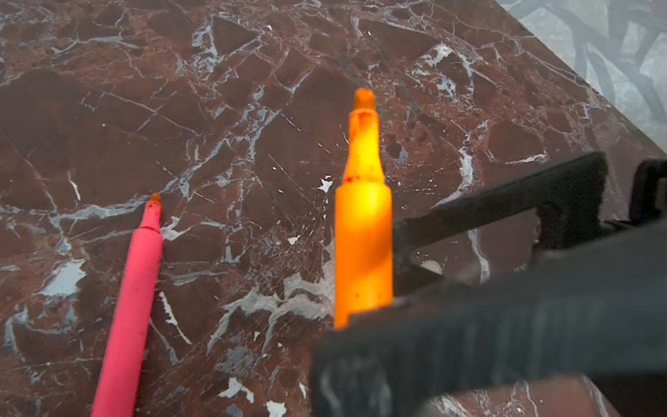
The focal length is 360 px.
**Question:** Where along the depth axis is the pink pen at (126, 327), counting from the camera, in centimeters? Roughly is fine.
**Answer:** 18 centimeters.

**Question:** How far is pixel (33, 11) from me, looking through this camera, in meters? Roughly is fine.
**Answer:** 0.29 meters.

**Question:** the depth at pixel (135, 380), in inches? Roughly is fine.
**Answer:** 7 inches.

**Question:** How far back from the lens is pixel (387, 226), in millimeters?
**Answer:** 92 millimeters.

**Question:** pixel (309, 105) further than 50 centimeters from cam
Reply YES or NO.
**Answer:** NO.

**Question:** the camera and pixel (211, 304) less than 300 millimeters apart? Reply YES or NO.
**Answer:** YES.

